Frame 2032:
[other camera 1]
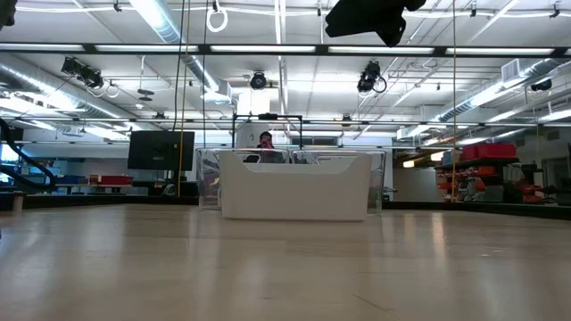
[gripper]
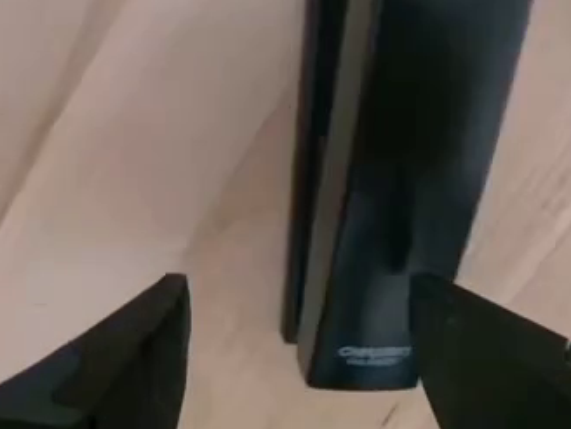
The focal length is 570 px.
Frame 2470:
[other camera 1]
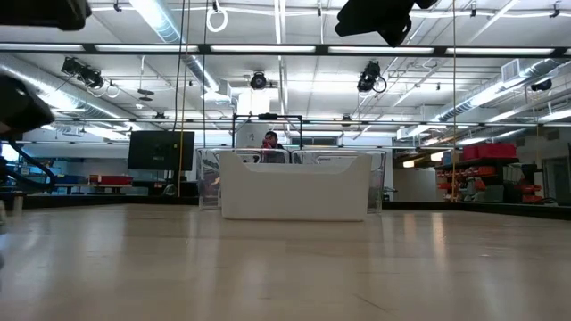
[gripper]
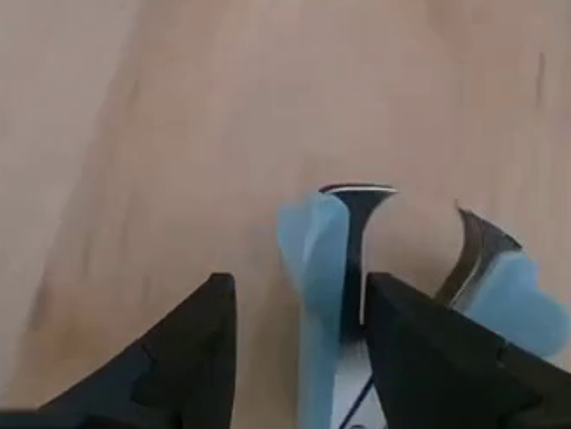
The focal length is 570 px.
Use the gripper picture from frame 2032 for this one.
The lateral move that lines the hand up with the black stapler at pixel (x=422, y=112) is 2 centimetres to the right.
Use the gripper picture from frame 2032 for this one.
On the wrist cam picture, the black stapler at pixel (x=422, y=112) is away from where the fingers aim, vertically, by 4 centimetres up.
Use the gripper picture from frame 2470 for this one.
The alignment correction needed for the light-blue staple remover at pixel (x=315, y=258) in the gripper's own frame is 0 centimetres to the right and 1 centimetre up.
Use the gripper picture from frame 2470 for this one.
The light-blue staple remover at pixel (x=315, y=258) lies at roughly 11 centimetres from the camera.
